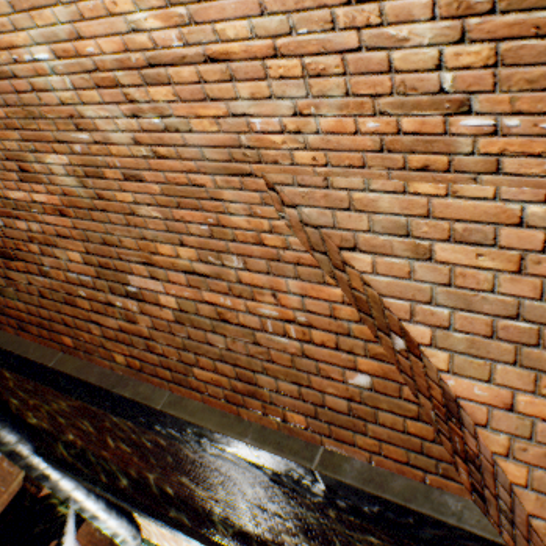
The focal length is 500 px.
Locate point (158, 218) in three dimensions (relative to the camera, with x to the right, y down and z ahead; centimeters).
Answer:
(-61, -31, 274)

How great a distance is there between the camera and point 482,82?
4.47 feet

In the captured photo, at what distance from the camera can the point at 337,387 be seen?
279cm

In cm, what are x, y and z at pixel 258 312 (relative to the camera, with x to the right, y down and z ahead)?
(-7, 19, 278)

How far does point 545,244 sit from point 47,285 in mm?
3527

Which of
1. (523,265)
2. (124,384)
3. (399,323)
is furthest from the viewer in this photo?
(124,384)

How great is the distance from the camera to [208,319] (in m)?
3.08

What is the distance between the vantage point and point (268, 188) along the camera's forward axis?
2.14 m

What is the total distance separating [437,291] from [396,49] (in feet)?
3.08

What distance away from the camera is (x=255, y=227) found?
2378 mm

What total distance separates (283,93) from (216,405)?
2438 mm

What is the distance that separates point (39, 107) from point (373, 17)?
191cm

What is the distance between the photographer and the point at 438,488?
279 centimetres

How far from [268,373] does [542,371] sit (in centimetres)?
160

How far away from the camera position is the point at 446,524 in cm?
272

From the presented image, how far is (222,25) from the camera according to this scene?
64.8 inches

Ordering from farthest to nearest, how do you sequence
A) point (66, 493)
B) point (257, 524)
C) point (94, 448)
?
point (66, 493)
point (94, 448)
point (257, 524)

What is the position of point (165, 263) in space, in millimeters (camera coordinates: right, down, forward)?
(-621, -76, 2981)

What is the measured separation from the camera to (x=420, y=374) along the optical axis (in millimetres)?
2259

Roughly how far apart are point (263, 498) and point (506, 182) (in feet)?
18.7

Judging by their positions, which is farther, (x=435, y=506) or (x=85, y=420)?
(x=85, y=420)

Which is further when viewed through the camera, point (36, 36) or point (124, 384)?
point (124, 384)

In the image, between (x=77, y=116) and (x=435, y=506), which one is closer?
(x=77, y=116)
